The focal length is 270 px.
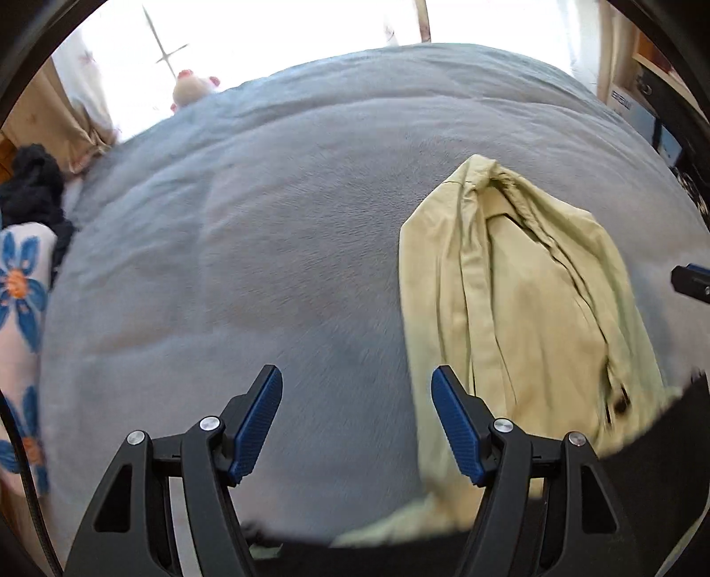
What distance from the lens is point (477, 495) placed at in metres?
0.122

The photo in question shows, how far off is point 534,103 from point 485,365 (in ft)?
1.608

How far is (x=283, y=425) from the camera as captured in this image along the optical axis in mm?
179

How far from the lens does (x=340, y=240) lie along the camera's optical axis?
0.229 m

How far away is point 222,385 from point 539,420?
0.239 meters

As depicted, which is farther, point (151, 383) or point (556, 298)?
point (151, 383)

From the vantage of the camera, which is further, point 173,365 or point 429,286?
point 173,365

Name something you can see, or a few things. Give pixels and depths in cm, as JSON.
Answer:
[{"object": "grey bedcover", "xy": [266, 222], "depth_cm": 25.2}]

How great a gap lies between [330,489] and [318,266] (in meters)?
0.173

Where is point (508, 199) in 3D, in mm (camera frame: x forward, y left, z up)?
(199, -136, 88)

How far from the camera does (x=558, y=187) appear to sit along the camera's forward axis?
0.226 metres

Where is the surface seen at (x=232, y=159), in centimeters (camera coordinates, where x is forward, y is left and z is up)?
(31.7, 16.7, 19.6)

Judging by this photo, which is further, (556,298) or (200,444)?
(556,298)

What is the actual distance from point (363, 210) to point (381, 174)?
5.1 cm

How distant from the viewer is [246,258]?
240 mm

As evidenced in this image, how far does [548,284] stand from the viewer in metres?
0.159

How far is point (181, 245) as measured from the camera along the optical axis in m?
0.263

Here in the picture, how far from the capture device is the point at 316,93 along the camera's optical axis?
1.220 ft
